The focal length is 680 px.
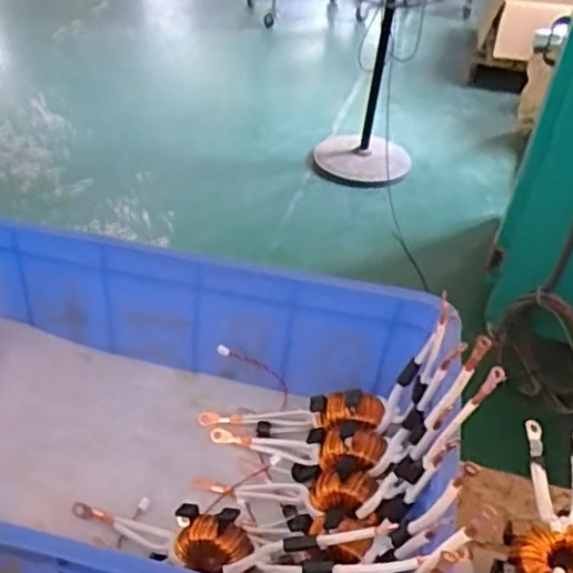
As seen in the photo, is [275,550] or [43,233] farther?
[43,233]

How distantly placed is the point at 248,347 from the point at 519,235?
1247mm

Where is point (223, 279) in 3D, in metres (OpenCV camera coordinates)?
(-0.074, -0.006, 0.794)

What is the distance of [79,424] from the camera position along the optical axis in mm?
819

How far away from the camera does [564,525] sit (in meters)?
0.628

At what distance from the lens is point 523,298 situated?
177.9 cm

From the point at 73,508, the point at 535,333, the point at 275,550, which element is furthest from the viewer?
the point at 535,333

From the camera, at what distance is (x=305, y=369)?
866 millimetres

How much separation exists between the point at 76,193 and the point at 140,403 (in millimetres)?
2041

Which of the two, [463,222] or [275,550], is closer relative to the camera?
[275,550]

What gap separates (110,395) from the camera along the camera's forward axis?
854mm

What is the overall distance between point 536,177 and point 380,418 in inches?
49.44

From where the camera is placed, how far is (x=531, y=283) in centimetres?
181.1

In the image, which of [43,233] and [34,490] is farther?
[43,233]

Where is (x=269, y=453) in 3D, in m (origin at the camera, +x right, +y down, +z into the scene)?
(-0.021, 0.198, 0.785)

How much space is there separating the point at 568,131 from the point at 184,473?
1.389 m

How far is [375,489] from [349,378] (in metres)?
0.185

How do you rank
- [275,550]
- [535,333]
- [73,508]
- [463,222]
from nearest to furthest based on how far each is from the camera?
[275,550] → [73,508] → [535,333] → [463,222]

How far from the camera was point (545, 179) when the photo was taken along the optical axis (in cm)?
181.8

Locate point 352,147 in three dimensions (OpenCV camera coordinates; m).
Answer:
(0.244, -0.521, 2.779)

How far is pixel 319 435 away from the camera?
75.2cm

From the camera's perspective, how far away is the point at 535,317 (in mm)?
1747
